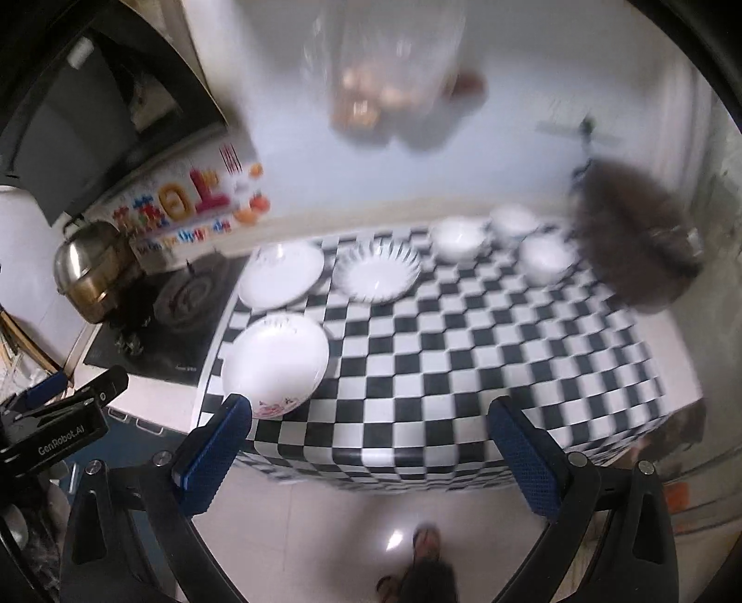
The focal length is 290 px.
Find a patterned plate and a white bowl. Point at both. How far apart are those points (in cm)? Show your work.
Patterned plate: at (377, 271), depth ~ 58.0 cm
White bowl: at (457, 237), depth ~ 53.6 cm
Offset in the image plane ~ 17.1 cm
Depth offset = 58.0 - 53.6 = 4.4 cm
Straight-line distance = sqrt(offset in the image plane**2 + depth offset**2) = sqrt(17.1**2 + 4.4**2) = 17.7 cm
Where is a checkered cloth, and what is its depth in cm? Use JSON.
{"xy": [418, 367], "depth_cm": 43.2}
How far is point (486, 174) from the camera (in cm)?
58.1
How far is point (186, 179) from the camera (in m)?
0.597
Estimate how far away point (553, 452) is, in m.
0.072
